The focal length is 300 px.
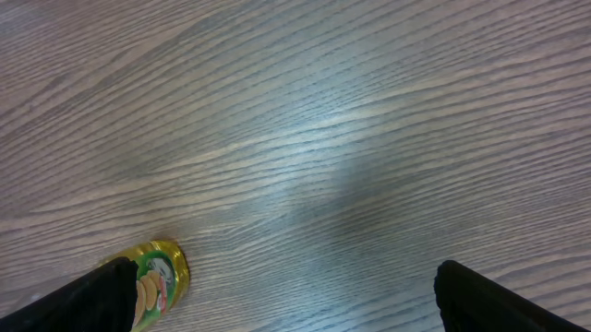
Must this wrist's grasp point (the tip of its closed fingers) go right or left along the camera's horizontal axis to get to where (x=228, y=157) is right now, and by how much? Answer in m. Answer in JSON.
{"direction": "left", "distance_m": 0.058}

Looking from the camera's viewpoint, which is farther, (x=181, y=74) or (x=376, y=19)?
(x=181, y=74)

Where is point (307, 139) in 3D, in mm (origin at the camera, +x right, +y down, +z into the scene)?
(12, -22, 263)

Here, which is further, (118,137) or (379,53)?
(118,137)

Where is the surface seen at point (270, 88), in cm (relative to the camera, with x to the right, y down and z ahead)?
(-2.0, -6.7, 26.6)

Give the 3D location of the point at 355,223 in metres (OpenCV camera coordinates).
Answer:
(0.054, 0.051, 0.258)

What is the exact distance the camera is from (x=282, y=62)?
265mm

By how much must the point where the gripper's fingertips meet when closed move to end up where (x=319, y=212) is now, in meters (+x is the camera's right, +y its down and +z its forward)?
(0.024, 0.007, 0.167)

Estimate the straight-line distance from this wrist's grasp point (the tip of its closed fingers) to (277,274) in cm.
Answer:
18.5

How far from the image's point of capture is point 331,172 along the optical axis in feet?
0.853

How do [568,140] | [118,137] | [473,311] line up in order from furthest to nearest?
[118,137] > [568,140] > [473,311]

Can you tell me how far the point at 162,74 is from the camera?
28.0cm

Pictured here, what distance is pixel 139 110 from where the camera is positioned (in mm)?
284

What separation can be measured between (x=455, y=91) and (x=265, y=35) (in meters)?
0.169

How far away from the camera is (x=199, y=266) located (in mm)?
279

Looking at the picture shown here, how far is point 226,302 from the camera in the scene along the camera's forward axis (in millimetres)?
276

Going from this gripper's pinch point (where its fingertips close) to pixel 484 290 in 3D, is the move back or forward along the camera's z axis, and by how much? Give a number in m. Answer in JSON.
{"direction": "back", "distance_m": 0.022}

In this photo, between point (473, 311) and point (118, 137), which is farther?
point (118, 137)

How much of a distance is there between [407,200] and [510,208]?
8.1cm

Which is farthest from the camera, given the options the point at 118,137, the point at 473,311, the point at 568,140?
the point at 118,137

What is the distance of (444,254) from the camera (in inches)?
9.78

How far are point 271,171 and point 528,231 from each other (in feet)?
0.708

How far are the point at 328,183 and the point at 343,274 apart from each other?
8.0 centimetres

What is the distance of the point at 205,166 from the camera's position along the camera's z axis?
27.6 cm

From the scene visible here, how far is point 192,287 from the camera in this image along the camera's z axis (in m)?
0.280

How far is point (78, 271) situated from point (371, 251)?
287 millimetres

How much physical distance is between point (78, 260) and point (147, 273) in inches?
4.62
